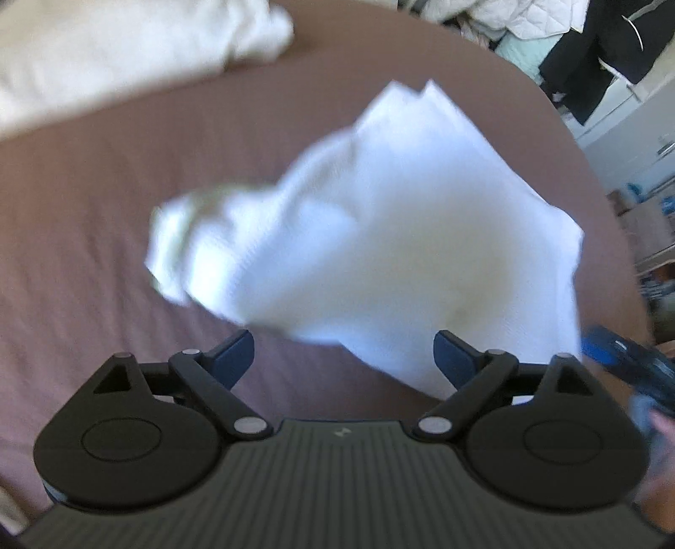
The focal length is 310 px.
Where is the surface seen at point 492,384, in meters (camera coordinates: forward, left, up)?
(0.077, -0.043, -0.031)

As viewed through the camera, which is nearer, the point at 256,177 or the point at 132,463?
the point at 132,463

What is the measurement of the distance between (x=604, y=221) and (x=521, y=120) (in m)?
0.31

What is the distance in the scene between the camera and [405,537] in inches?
1.37

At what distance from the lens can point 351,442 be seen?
2.27 inches

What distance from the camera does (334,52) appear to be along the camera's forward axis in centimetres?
29.5

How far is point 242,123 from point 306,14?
25.5cm

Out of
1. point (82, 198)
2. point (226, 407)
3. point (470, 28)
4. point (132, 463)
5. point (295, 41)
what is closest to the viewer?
point (132, 463)

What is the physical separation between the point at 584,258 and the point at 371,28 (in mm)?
471

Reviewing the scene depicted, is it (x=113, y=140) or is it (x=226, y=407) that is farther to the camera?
(x=113, y=140)

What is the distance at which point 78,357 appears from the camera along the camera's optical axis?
0.401 feet

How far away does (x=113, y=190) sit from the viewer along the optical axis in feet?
0.52

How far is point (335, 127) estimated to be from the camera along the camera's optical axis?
0.25m

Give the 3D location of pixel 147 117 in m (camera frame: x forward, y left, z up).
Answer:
(0.186, 0.146, 0.118)

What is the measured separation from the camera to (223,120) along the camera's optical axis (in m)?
0.21

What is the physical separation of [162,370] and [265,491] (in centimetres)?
6.0

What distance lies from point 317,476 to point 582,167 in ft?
2.79

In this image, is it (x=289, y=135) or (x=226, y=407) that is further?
(x=289, y=135)

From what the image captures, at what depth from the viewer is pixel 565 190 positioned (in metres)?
0.43

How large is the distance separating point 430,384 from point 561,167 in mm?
532

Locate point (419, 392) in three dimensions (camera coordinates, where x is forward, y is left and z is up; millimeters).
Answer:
(202, -55, -83)

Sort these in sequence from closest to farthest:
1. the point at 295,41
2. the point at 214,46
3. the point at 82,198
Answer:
1. the point at 82,198
2. the point at 214,46
3. the point at 295,41

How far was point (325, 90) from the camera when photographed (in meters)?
0.26
